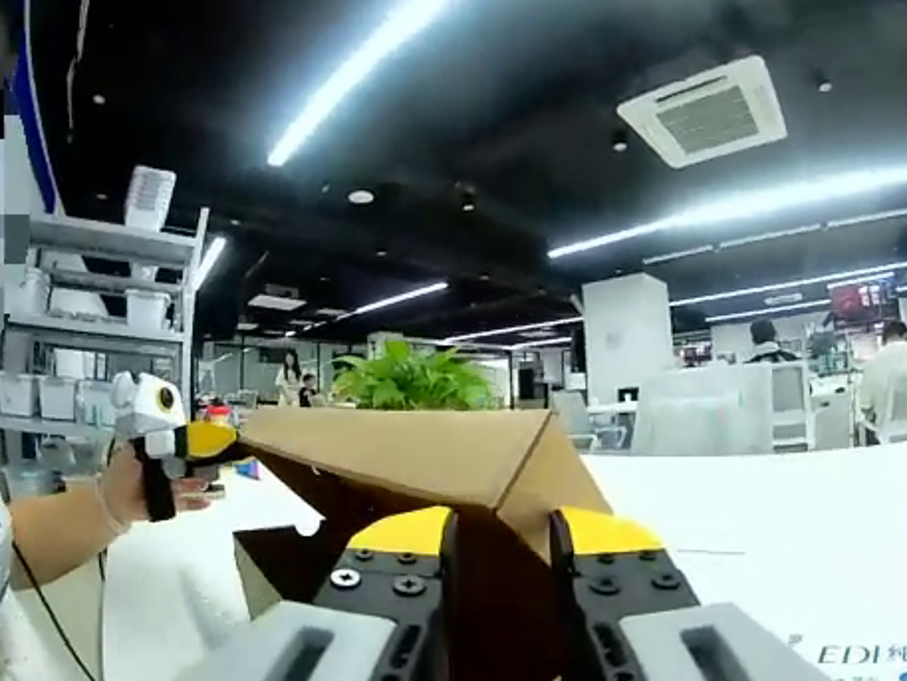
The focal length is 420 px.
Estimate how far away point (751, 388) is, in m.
1.053
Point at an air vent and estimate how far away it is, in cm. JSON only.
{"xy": [717, 114], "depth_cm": 202.5}
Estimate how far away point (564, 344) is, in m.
5.556
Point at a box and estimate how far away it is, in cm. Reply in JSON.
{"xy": [505, 467], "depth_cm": 11.7}
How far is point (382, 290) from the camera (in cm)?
560.4
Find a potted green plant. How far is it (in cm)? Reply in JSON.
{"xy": [407, 378], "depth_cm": 86.1}
